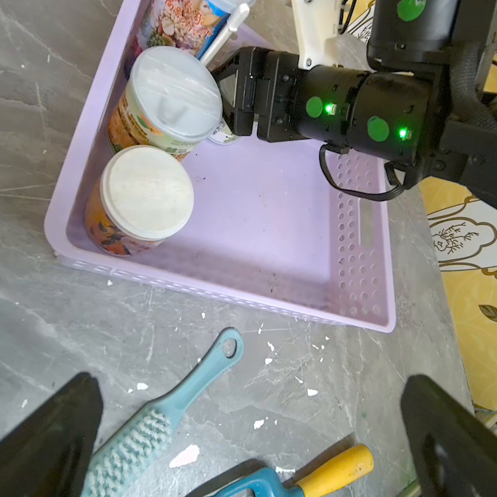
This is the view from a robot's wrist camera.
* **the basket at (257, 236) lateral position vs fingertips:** right 1.3 centimetres
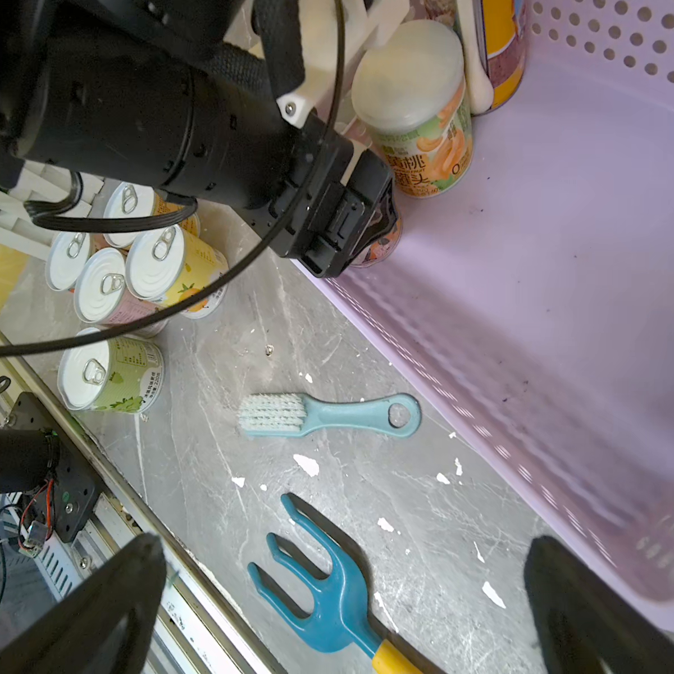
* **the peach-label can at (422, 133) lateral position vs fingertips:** right 5.6 centimetres
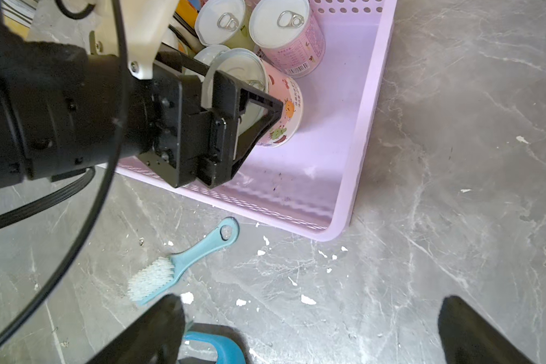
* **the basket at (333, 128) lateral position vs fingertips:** right 3.2 centimetres
